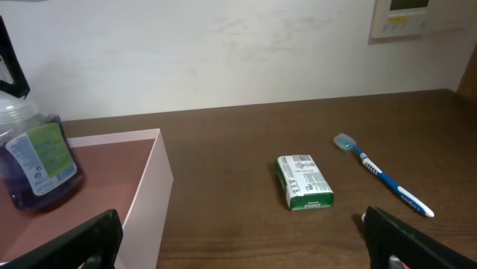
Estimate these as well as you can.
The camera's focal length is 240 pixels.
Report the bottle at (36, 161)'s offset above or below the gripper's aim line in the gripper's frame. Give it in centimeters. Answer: down: 6.8 cm
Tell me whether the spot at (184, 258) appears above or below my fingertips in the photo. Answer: below
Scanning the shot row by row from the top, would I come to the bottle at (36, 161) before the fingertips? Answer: yes
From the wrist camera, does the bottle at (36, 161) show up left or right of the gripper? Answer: left
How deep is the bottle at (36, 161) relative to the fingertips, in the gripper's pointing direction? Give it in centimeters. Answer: 15.8 cm
